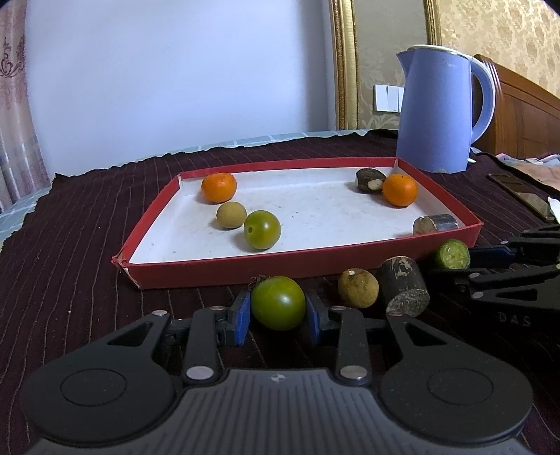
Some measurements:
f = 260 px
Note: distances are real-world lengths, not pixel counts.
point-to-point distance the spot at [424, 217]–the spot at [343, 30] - 71.0 cm
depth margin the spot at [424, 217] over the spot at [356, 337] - 13.1 cm
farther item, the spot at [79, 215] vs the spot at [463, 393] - the spot at [79, 215]
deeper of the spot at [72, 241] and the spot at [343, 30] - the spot at [343, 30]
